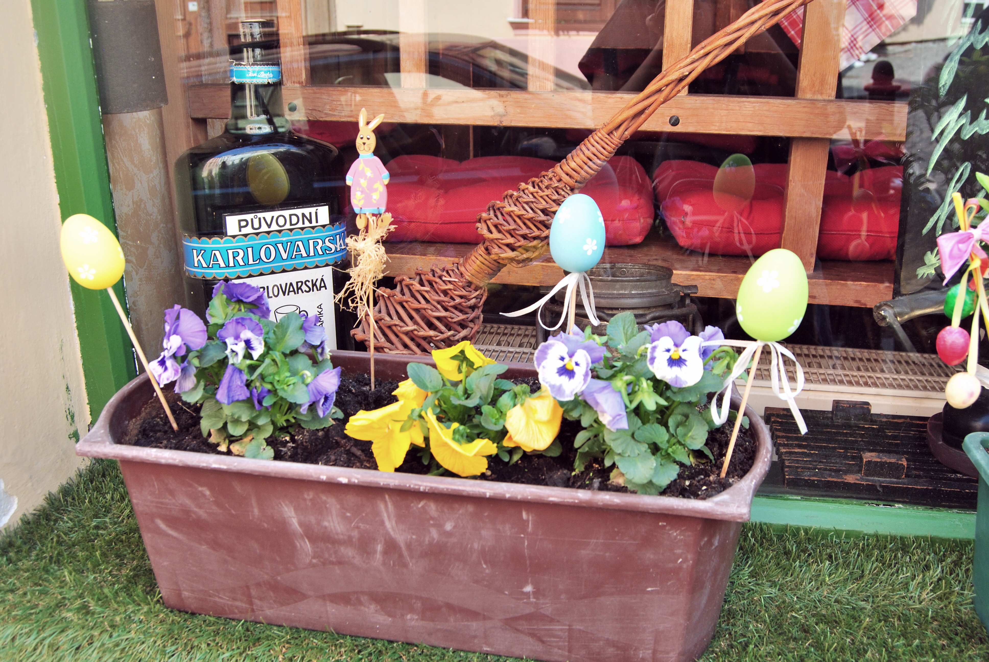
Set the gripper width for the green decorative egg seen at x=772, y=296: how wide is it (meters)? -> 0.046
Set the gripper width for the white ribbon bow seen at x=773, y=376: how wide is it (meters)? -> 0.066
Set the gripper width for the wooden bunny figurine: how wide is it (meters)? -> 0.034
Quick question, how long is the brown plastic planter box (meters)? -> 0.469
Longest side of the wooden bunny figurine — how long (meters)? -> 0.095
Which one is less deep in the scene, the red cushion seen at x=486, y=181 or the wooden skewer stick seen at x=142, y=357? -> wooden skewer stick
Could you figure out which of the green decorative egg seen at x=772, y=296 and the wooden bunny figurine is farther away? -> wooden bunny figurine
